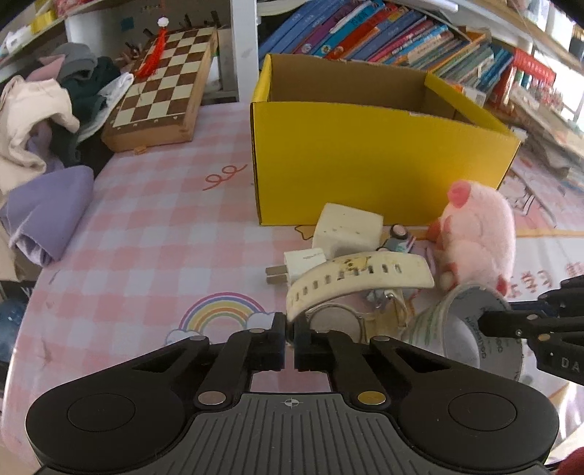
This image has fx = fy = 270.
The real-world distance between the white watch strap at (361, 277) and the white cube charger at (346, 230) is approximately 3.8 in.
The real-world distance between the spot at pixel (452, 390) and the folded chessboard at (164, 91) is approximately 17.8 in.
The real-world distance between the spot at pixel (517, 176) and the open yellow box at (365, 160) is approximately 15.3 in.
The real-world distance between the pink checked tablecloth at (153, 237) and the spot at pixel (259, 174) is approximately 4.8 in.
